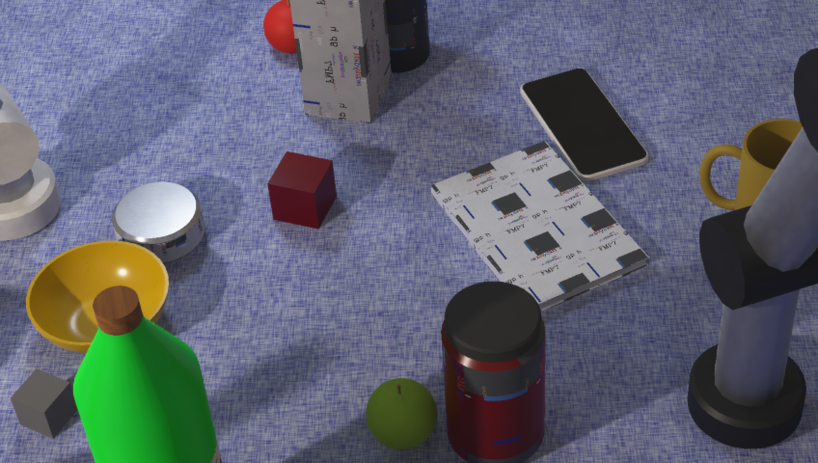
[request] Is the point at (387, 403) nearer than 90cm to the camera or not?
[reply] No.
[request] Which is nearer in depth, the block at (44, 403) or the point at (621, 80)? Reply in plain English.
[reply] Looking at the block at (44, 403) and the point at (621, 80), what sits nearer the lens is the block at (44, 403).
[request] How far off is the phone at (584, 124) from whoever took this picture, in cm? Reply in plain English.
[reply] Relative to the camera, the phone at (584, 124) sits at a depth of 158cm.
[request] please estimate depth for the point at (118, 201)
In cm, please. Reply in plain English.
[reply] The photo places the point at (118, 201) at a depth of 155cm.
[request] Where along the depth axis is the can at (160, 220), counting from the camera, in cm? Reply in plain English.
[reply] The depth of the can at (160, 220) is 147cm.
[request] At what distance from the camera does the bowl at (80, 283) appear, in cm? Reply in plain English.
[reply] The bowl at (80, 283) lies at roughly 145cm from the camera.
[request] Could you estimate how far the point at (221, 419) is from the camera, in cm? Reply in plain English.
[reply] The range from the camera to the point at (221, 419) is 134cm.
